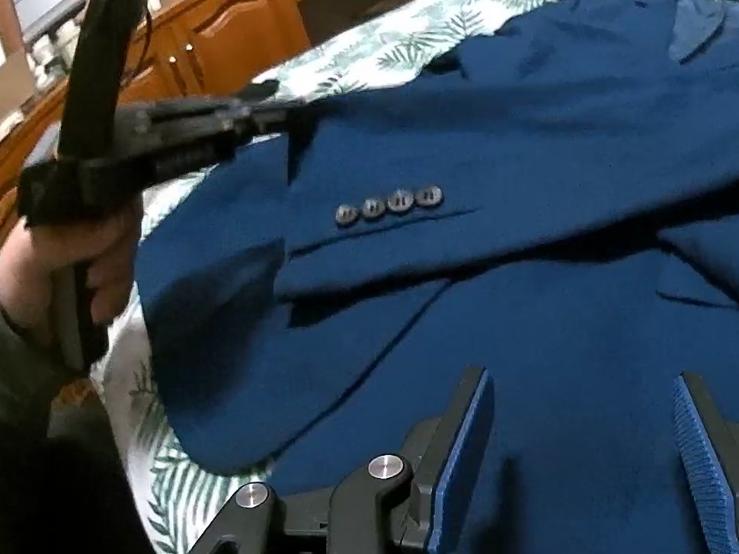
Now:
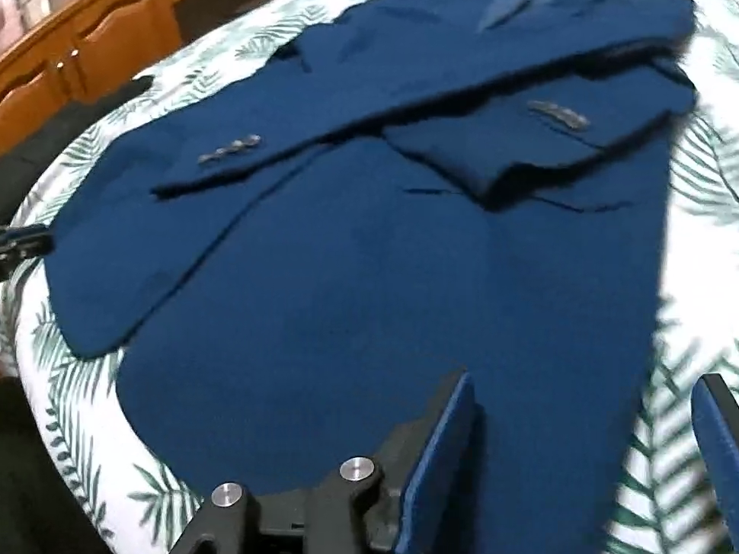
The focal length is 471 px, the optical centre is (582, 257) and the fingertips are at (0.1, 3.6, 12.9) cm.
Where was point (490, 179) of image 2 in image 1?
out of view
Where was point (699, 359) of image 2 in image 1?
out of view
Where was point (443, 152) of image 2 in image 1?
[708, 246]
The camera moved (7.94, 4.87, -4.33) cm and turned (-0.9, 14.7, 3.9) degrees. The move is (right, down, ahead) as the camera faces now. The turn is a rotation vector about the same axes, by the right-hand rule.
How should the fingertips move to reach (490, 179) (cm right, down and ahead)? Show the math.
Same point in image 1: out of view, so can't triangulate
Depth by eye ≈ 21.5 cm
Right of the camera ≈ -4.3 cm
Down from the camera ≈ -3.7 cm
Offset = (right, down, depth) − fingertips = (-4.3, -3.7, 21.5) − (0.1, 3.6, 12.9) = (-4.4, -7.3, 8.6) cm
Would closing now pinch that exact spot? no
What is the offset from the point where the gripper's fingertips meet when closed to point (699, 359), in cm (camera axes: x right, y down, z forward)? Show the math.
Same point in image 1: out of view, so can't triangulate
Depth by eye ≈ 16.9 cm
Right of the camera ≈ 4.4 cm
Down from the camera ≈ 3.8 cm
Offset = (right, down, depth) − fingertips = (4.4, 3.8, 16.9) − (0.1, 3.6, 12.9) = (4.3, 0.2, 4.0) cm
Would closing now pinch that exact spot? no
